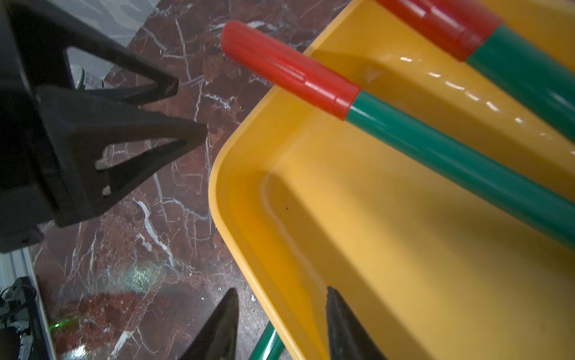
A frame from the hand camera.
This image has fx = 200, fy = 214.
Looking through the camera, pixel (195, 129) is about 131 mm away.
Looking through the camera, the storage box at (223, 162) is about 175 mm away.
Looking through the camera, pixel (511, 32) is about 119 mm away.
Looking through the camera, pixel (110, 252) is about 297 mm away.
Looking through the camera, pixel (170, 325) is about 240 mm away.
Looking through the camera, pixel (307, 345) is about 134 mm away.
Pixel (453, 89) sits 181 mm from the camera.
